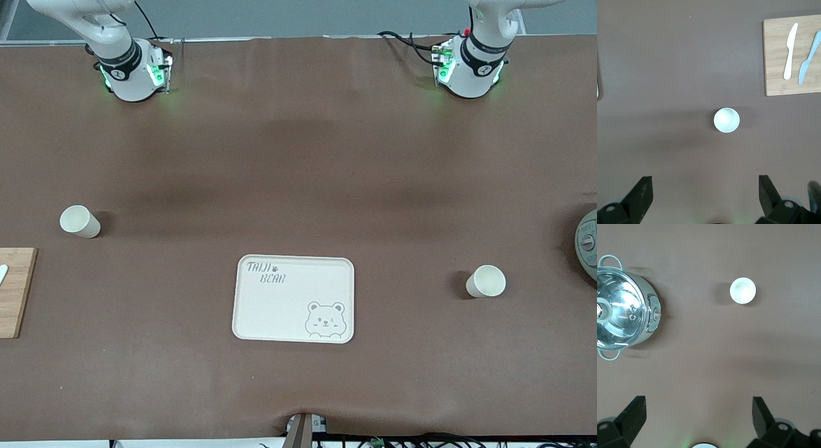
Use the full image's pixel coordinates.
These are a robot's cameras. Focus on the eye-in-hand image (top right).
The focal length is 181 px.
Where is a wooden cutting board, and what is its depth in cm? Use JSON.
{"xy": [774, 56], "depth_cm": 57.6}
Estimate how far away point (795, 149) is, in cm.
63.9
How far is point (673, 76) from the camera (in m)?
0.60
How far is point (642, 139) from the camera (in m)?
0.64
